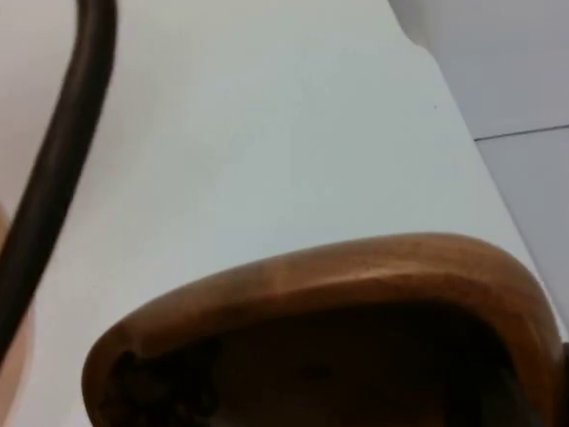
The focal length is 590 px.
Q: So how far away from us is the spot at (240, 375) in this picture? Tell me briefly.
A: The camera is separated from the spot at (240, 375) by 124mm.
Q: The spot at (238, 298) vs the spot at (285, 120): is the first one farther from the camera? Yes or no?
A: No.
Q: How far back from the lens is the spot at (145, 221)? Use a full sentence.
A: In this image, the depth of the spot at (145, 221) is roughly 345mm.
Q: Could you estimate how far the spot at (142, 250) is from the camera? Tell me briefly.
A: From the lens, the spot at (142, 250) is about 342mm away.
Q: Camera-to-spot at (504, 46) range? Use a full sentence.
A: The estimated depth of the spot at (504, 46) from the camera is 551mm.
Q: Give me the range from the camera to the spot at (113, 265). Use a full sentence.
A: From where the picture was taken, the spot at (113, 265) is about 329mm away.
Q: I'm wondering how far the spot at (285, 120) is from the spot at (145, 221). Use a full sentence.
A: Measured point to point, the spot at (145, 221) and the spot at (285, 120) are 141mm apart.
